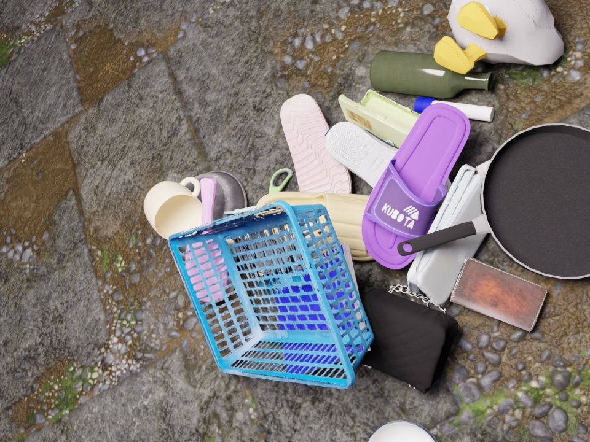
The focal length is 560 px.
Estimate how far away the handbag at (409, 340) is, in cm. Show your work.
Edge pixels: (360, 293), (457, 335)
Actual size parallel to the image plane: about 16.3 cm
Apparent size = sqrt((457 - 360)^2 + (335 - 293)^2) = 106 px
Distance from the camera = focal length * actual size / apparent size = 560 * 16.3 / 106 = 86.1 cm
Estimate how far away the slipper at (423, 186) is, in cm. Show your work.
Edge pixels: (452, 106), (374, 260)
Actual size parallel to the image plane: about 26.0 cm
Apparent size = sqrt((452 - 374)^2 + (260 - 106)^2) = 173 px
Distance from the camera = focal length * actual size / apparent size = 560 * 26.0 / 173 = 84.2 cm
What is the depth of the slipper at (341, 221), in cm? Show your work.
Edge pixels: (256, 203), (364, 209)
Actual size parallel to the image plane: about 18.0 cm
Apparent size = sqrt((364 - 256)^2 + (209 - 203)^2) = 108 px
Distance from the camera = focal length * actual size / apparent size = 560 * 18.0 / 108 = 93.3 cm
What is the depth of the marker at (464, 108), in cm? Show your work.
Edge pixels: (414, 103), (493, 115)
Actual size parallel to the image plane: about 13.7 cm
Apparent size = sqrt((493 - 414)^2 + (115 - 103)^2) = 80 px
Distance from the camera = focal length * actual size / apparent size = 560 * 13.7 / 80 = 95.9 cm
